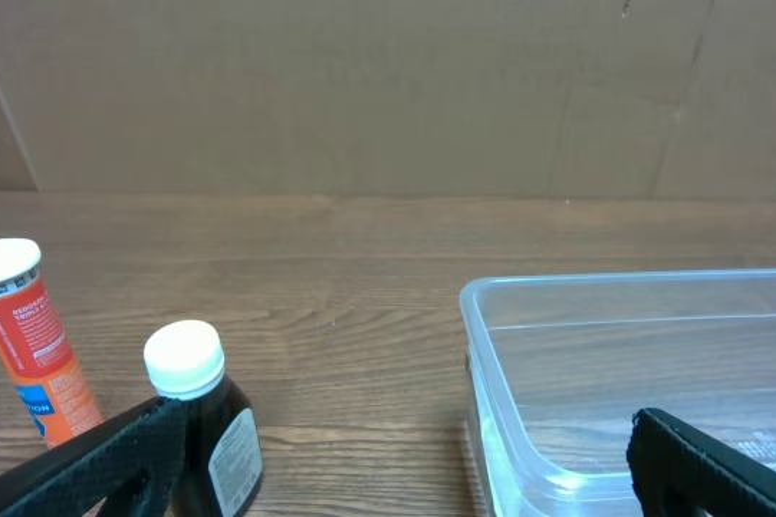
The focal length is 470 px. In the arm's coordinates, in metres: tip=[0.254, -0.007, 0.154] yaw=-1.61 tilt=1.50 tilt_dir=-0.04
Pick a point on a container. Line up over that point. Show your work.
Container: pixel (727, 346)
Spot straight below the gripper: below the image
Error right in the image: about 0.215 m
Error up in the image: about 0.168 m
Image right, in the arm's axes = (cos(yaw), sin(yaw)) = (cos(-1.61), sin(-1.61)) = (-0.039, -0.999)
Image up, in the arm's axes = (-sin(yaw), cos(yaw)) = (0.999, -0.039)
Move = error right * image right + error up * image up = 0.215 * (-0.039, -0.999) + 0.168 * (0.999, -0.039) = (0.159, -0.221) m
Target = tip + move = (0.254, -0.007) + (0.159, -0.221) = (0.413, -0.228) m
Distance to move = sqrt(0.159^2 + (-0.221)^2) = 0.272 m
Lined up already (within 0.02 m)? 0.272 >= 0.02, so no
